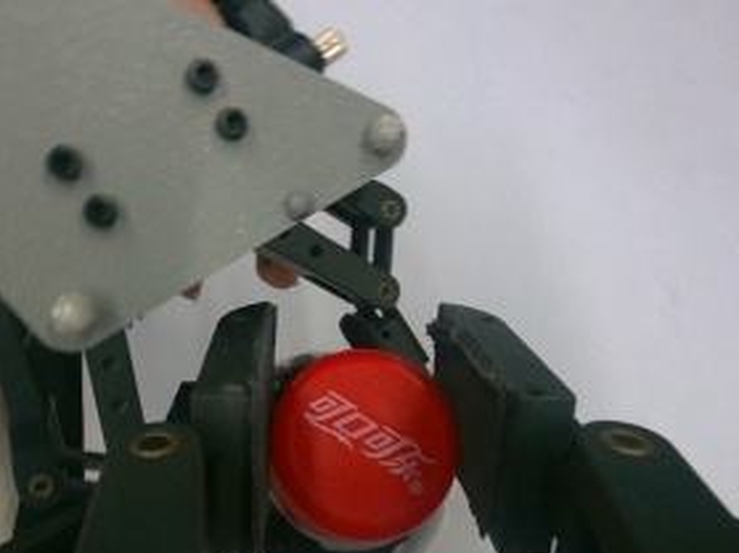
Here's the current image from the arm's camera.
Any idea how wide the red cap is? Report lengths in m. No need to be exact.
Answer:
0.03 metres.
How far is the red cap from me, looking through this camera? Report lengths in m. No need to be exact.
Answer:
0.10 metres.
